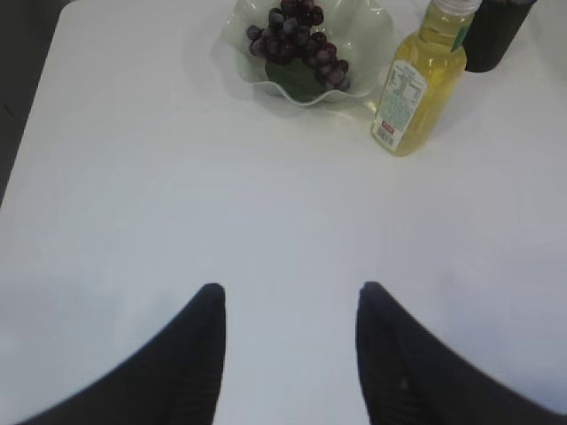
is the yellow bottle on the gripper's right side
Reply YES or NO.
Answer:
YES.
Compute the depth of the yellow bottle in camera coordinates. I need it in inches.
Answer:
The picture puts the yellow bottle at a depth of 15.8 inches.
